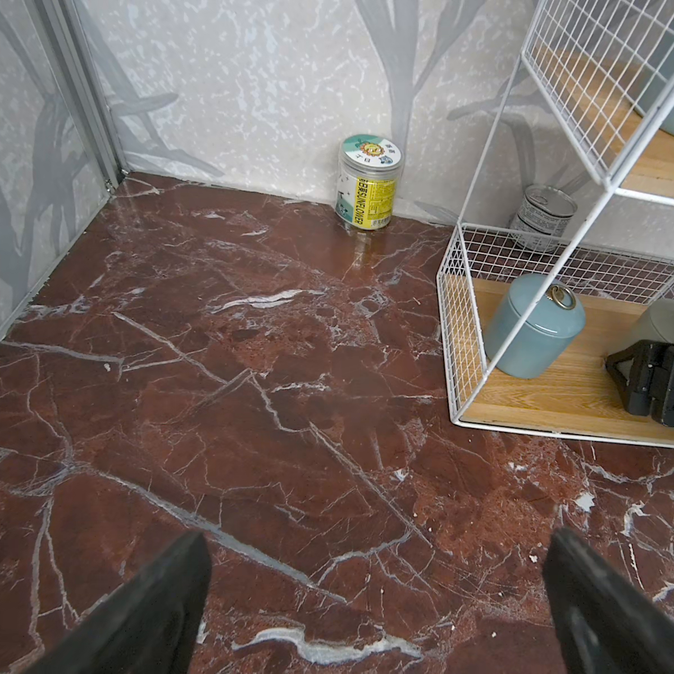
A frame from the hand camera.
Input: Measuring sideways from the small blue canister located at (555, 321), which edge of the frame, right or left, could a ruler reach in the shortest distance?
Output: right
Input: If the hand sits mid-frame, which side of it, right or left, has less room to spare because of the small blue canister located at (555, 321)?
Output: right
Input: Viewing this photo on a small screen that starts at the top and scrolls down, which of the white jar located at (372, 160) or the small blue canister located at (555, 321) comes into view first?
Output: the white jar
Input: If this picture were rotated 90 degrees counterclockwise, which of the white jar located at (372, 160) or the small blue canister located at (555, 321) would be further left?
Output: the white jar
